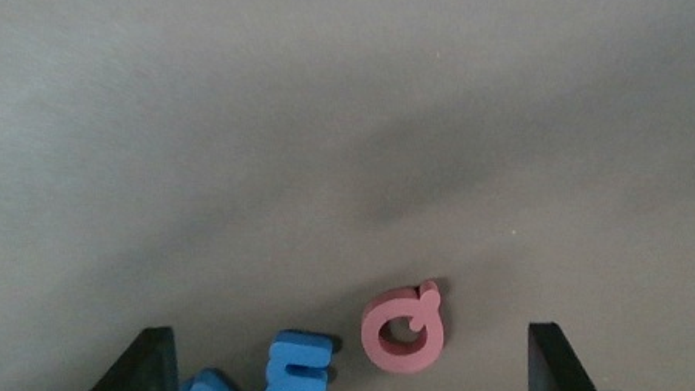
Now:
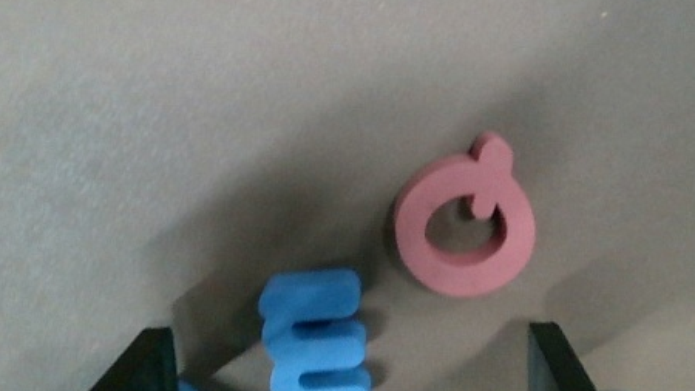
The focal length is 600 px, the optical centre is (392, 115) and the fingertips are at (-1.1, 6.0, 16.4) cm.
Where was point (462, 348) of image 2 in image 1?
out of view
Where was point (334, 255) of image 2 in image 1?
[320, 329]
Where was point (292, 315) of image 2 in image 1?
[287, 360]
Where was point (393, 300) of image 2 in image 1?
[349, 363]
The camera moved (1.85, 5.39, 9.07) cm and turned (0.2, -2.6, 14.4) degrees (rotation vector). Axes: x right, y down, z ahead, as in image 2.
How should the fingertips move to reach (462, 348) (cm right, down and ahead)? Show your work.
In image 1: out of view, so can't triangulate
Depth ≈ 15.1 cm
Right of the camera = (x - centre x) · depth / focal length = (462 - 392) · 15.1 / 600 = 1.8 cm
Down from the camera = (y - centre y) · depth / focal length = (348 - 115) · 15.1 / 600 = 5.9 cm
From the fingertips = (right, down, depth) - fingertips = (1.8, 5.9, 15.1) - (-1.1, 6.0, 16.4) = (2.9, -0.1, -1.3) cm
Between the fingers? maybe
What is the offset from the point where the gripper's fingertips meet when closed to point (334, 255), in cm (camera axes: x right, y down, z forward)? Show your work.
In image 1: (320, 329)
Lens distortion: small
Without the rotation = (320, 329) rotated by (-0.2, 2.6, -14.4) degrees = (403, 339)
Parallax in y = 339 - 255 = 84 px
Pixels from centre = 339 - 115 = 224 px
Depth = (focal length · move down - pixels from centre · move ahead) / parallax = (600 · 5.39 - 224 · 9.07) / 84 = (3234 - 2031.68) / 84 = 1202.32 / 84 = 14.3 cm
Right of the camera = (x - centre x) · depth / focal length = (334 - 392) · 14.3 / 600 = -1.4 cm
Down from the camera = (y - centre y) · depth / focal length = (255 - 115) · 14.3 / 600 = 3.3 cm
From the fingertips = (right, down, depth) - fingertips = (-1.4, 3.3, 14.3) - (-1.1, 6.0, 16.4) = (-0.3, -2.7, -2.1) cm
Between the fingers? no
